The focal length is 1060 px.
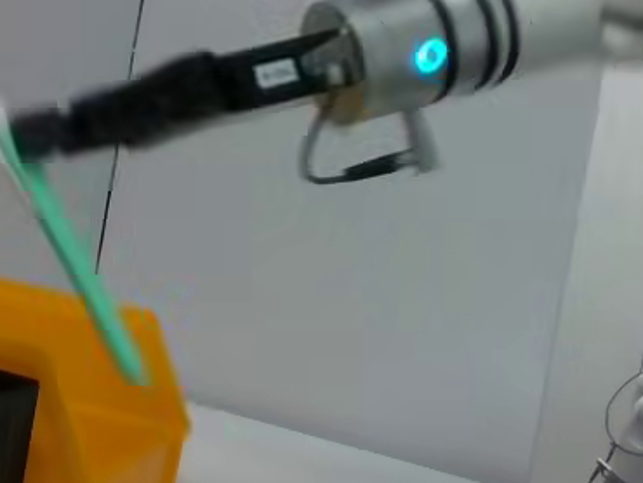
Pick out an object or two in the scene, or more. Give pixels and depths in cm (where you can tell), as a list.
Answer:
- trash can (28, 350): 49.2 cm
- art knife (70, 252)

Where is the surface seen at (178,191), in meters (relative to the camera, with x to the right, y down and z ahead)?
(-0.130, -0.045, 0.956)

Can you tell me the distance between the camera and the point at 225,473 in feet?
2.540

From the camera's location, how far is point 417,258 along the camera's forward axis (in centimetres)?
91.7

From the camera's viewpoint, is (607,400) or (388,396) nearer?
(388,396)

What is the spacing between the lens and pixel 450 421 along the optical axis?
918 millimetres

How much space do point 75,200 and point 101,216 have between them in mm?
53

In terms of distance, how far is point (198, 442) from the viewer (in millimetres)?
842

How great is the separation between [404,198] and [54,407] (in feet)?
1.584

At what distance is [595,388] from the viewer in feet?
8.732

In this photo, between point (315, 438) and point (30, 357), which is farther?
point (315, 438)

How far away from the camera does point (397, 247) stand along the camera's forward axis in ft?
3.017

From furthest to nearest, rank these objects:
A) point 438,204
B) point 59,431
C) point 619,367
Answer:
point 619,367
point 438,204
point 59,431

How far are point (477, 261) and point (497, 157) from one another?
0.090 metres

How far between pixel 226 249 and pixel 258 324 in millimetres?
73

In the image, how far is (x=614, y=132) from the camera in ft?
8.622

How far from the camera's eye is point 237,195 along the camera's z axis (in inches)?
37.21

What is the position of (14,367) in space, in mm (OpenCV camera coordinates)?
(-144, 60, 493)
